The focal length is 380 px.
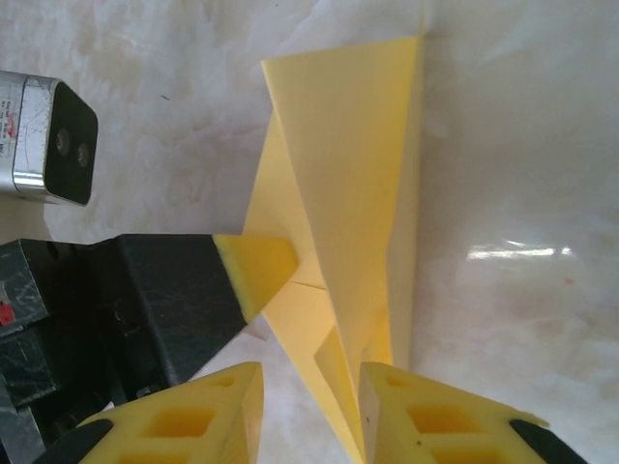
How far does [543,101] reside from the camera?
0.128m

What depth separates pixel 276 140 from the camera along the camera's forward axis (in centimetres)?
19.5

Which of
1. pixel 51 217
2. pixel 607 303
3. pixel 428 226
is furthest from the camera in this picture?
pixel 51 217

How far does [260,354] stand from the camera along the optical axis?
207 mm

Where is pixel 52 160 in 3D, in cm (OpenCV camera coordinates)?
(-8.5, -2.5, 12.4)

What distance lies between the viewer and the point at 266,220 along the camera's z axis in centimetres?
19.7

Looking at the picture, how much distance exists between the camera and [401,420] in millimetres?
64

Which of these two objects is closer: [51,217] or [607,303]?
[607,303]

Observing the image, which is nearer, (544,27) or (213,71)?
(544,27)

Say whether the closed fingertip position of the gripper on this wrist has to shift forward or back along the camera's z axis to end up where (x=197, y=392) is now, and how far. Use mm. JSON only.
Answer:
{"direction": "back", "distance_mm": 20}

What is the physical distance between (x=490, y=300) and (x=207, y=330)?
4.02 inches

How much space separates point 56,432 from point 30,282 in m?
0.040

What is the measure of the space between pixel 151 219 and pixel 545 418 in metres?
0.246

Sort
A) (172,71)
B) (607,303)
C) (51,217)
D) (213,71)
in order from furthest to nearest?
(51,217)
(172,71)
(213,71)
(607,303)

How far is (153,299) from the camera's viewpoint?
0.122m

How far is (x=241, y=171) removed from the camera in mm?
212

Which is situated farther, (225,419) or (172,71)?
(172,71)

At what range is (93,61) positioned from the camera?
0.307m

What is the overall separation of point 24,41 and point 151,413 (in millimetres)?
478

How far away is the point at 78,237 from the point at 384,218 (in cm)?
29.6

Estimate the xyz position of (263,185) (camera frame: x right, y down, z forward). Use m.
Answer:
(-0.024, -0.027, 0.200)

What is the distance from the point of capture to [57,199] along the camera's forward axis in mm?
129

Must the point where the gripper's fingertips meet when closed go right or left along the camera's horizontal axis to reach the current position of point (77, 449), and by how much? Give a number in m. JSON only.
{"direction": "left", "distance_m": 0.035}

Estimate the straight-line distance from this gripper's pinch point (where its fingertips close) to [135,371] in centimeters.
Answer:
6.6

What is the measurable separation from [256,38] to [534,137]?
0.147 metres

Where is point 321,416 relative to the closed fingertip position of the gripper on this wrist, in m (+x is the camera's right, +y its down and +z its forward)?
(0.005, 0.053, 0.092)

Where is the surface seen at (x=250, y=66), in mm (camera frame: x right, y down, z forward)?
(-32, -92, 206)
